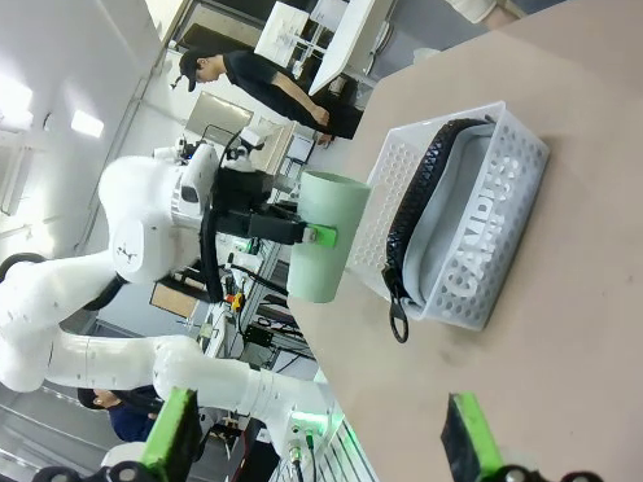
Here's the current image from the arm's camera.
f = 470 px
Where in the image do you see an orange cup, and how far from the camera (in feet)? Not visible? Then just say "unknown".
unknown

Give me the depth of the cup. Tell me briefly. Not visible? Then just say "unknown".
I'd say 1.9 feet.

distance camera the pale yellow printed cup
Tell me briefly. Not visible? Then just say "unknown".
unknown

